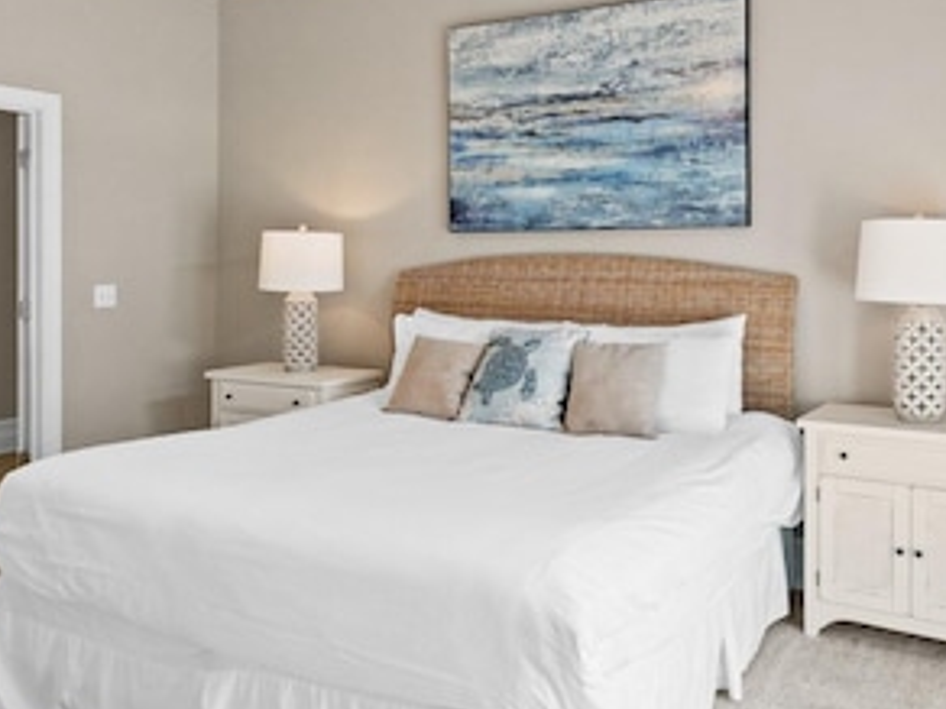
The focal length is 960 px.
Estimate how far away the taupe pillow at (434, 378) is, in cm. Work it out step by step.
Edge pixels: (386, 408), (483, 341)
True span ≈ 42.8 cm
Span in the image = √((483 − 386)² + (408 − 341)²) = 118 px
Depth = focal length × true span ÷ span in the image = 960 × 42.8 ÷ 118 = 348.2 cm
